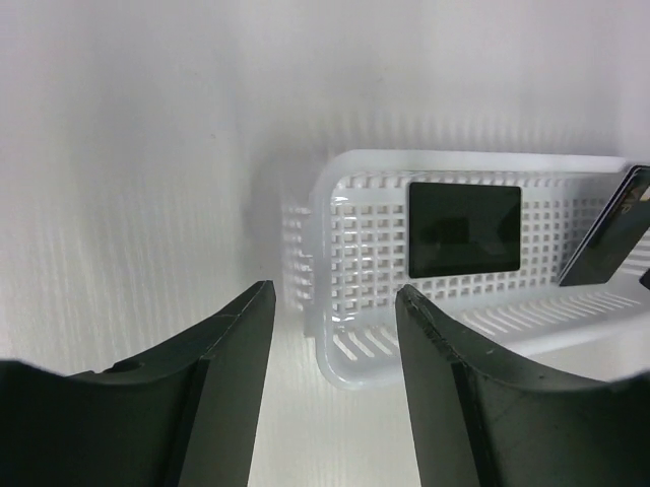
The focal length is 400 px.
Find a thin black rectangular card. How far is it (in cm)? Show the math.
Pixel: (463, 225)
Edge pixels: (464, 185), (464, 274)
Span in pixels = 274 - 185 = 89 px
Real span: about 5.3 cm
Depth = focal length * real span / span in pixels = 400 * 5.3 / 89 = 23.8 cm
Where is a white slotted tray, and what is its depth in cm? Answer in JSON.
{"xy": [358, 230], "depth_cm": 21.2}
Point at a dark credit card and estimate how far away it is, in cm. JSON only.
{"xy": [622, 225], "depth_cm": 25.4}
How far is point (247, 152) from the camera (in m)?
0.187
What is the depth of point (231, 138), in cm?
18.4
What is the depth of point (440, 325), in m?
0.102
